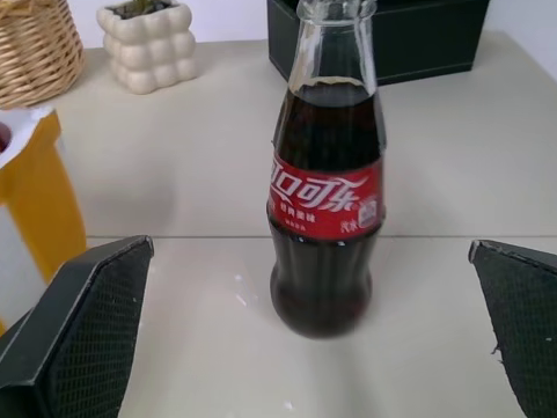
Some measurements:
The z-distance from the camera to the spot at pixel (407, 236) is 320 millimetres.
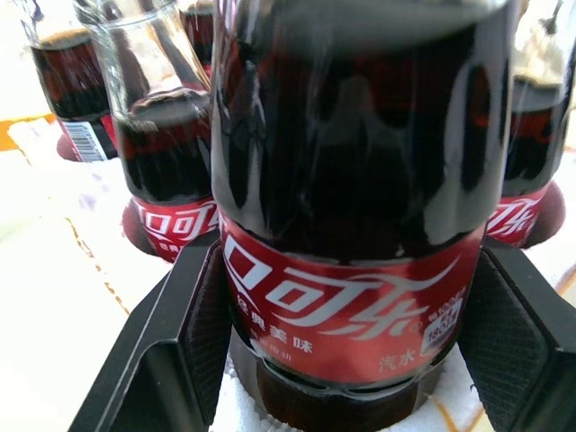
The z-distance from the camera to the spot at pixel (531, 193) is 115 millimetres.
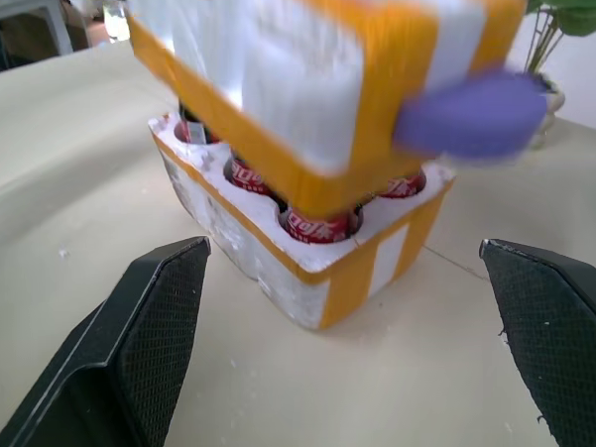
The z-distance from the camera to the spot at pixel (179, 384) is 78 millimetres.
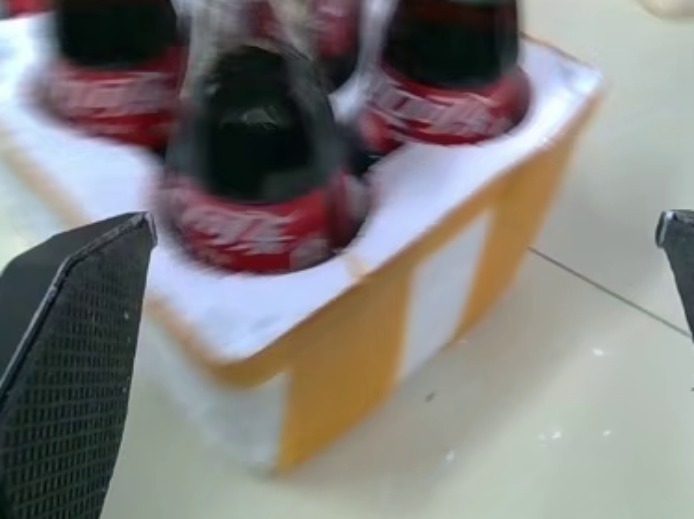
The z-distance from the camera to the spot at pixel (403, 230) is 212 millimetres.
